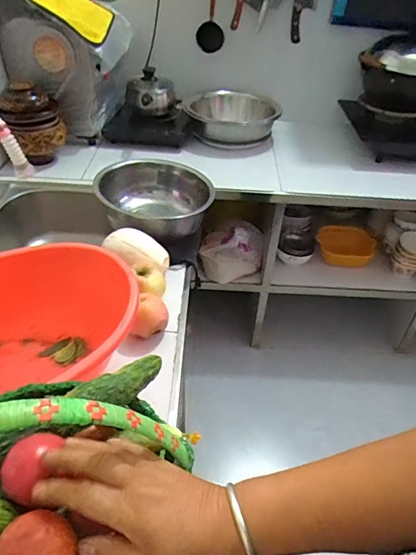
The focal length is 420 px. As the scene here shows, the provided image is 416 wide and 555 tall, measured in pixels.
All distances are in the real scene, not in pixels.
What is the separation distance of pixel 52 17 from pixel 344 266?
125.6 cm

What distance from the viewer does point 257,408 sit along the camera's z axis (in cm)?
150.2

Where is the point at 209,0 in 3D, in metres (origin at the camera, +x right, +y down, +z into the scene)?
(0.006, -1.030, 1.632)

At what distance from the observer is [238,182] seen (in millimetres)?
1614

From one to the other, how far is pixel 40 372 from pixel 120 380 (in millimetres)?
376

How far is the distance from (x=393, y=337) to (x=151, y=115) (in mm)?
1296

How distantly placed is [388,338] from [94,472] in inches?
64.19

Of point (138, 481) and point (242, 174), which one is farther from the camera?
point (242, 174)

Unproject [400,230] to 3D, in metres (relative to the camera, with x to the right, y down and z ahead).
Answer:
(0.730, -0.177, 1.588)

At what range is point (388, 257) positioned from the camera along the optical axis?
1666 millimetres

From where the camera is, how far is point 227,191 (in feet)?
4.34

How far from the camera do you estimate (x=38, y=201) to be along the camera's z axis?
1.27m

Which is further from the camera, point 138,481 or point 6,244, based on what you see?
point 6,244

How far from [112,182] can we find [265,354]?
3.307 ft

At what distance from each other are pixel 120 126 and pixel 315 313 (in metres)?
1.03

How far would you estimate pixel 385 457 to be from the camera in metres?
0.31

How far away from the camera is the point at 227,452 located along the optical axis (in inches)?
52.22

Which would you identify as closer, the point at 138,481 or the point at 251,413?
the point at 138,481

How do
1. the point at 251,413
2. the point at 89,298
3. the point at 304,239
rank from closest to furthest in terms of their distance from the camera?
1. the point at 89,298
2. the point at 251,413
3. the point at 304,239

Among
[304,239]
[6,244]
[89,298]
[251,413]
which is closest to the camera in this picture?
[89,298]

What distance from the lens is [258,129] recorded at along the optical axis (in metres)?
1.52

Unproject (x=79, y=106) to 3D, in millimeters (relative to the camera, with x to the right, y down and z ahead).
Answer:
(-425, -563, 1448)

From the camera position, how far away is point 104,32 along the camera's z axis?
4.506ft
